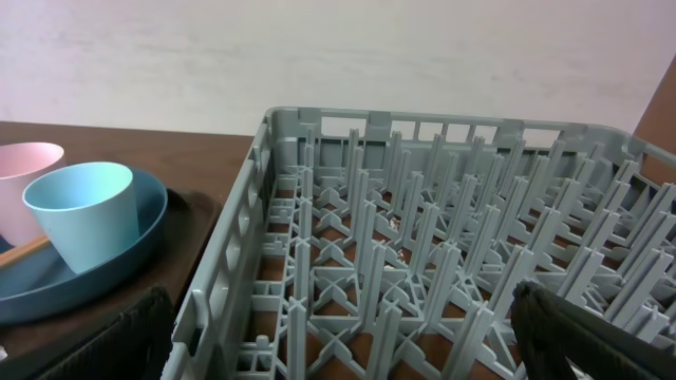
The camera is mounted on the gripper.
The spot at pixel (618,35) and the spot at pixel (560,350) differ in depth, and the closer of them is the spot at pixel (560,350).
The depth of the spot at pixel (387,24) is 519 millimetres.
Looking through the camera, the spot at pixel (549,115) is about 586 millimetres away.
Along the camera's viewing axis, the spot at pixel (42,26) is 523 millimetres out.
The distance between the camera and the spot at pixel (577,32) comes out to 521 millimetres.
